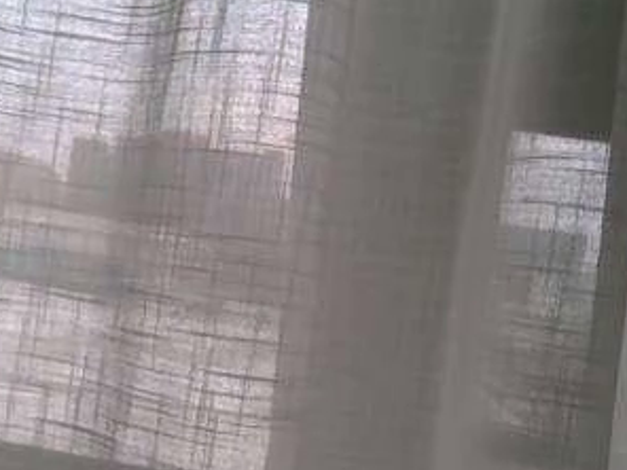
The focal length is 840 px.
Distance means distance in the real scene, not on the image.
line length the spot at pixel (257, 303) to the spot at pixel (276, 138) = 8.3 cm
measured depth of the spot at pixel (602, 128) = 44.4 cm
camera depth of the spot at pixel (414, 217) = 49.6 cm
